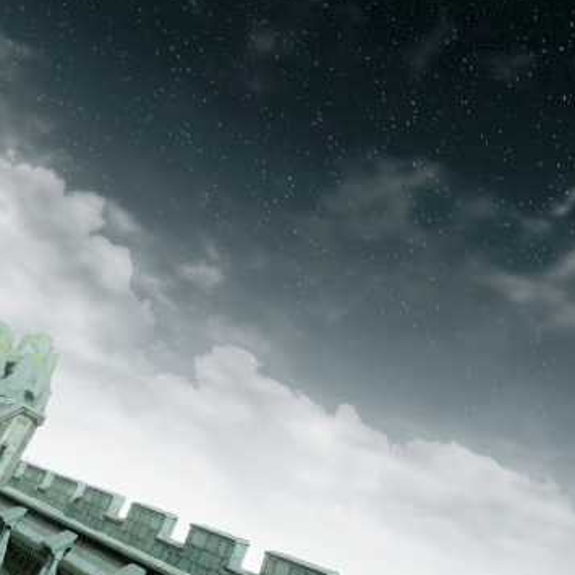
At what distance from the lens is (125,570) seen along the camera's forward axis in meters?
13.2

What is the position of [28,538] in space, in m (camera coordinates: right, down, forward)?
(-8.57, 8.16, 16.69)

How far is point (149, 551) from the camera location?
18.5 metres

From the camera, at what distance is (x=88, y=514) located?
71.6 ft

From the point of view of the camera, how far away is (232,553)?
1649 centimetres

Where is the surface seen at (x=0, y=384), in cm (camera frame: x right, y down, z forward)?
(-2917, 962, 5086)

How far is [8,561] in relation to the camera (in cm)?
1713

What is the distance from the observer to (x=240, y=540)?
1682 centimetres

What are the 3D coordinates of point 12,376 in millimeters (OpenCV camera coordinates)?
(-28395, 8920, 51575)

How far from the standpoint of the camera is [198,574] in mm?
16760

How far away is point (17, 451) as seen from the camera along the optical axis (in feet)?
72.1

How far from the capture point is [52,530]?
651 inches
